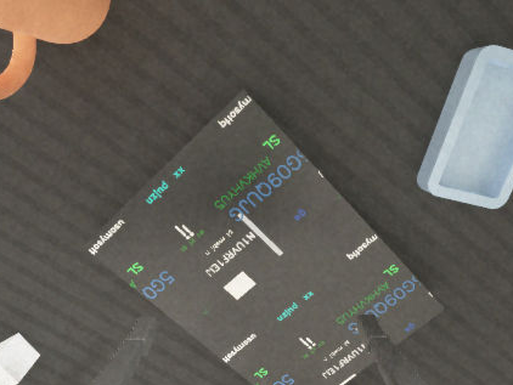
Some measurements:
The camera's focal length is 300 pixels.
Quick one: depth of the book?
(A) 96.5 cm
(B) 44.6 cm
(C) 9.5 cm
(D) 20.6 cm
D
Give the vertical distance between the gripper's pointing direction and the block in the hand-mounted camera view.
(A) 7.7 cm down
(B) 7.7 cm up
A
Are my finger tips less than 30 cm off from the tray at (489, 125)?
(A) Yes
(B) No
A
